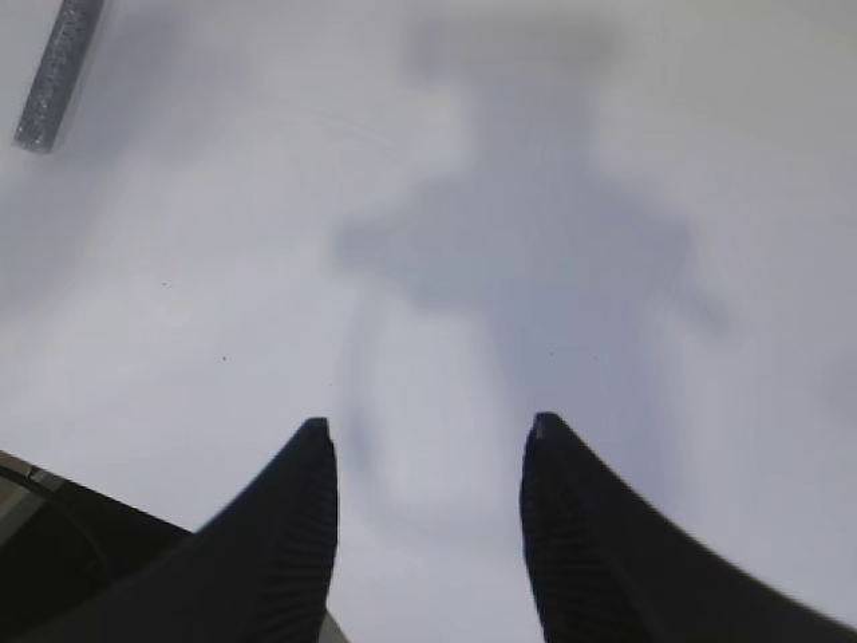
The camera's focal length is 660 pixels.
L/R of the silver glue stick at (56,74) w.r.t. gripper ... left
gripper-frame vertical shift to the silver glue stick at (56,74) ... 37mm up
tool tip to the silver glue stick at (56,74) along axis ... 246mm
